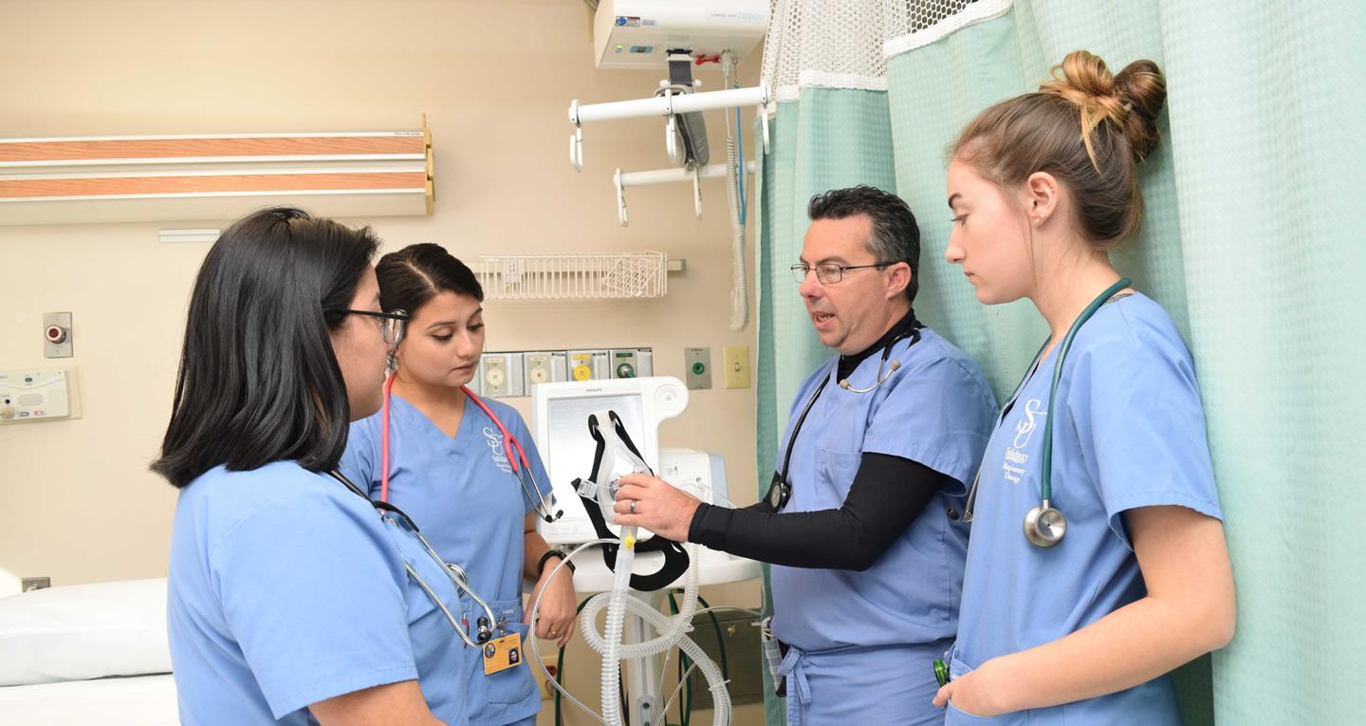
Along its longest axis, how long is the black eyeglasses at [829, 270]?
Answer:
around 0.14 m
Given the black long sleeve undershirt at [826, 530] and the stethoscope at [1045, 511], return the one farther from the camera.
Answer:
the black long sleeve undershirt
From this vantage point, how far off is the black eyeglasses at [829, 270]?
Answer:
around 1.83 m
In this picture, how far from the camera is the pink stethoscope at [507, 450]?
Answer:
around 2.12 m
